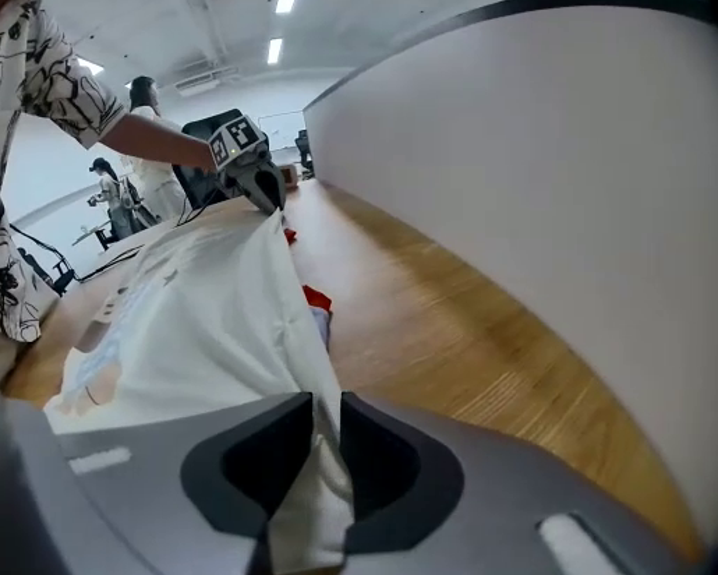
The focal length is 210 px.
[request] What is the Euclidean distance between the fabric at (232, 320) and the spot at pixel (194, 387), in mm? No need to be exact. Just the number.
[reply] 60
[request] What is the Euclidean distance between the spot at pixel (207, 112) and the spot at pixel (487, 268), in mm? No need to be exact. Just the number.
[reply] 6258
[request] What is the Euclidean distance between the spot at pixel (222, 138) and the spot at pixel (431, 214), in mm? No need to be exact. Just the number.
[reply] 382
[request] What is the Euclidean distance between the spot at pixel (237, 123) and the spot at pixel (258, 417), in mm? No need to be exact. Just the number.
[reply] 470
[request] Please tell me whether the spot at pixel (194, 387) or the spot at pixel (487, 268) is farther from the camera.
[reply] spot at pixel (487, 268)
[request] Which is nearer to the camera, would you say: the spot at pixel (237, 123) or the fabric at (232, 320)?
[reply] fabric at (232, 320)
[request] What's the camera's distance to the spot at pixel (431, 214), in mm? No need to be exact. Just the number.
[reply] 268
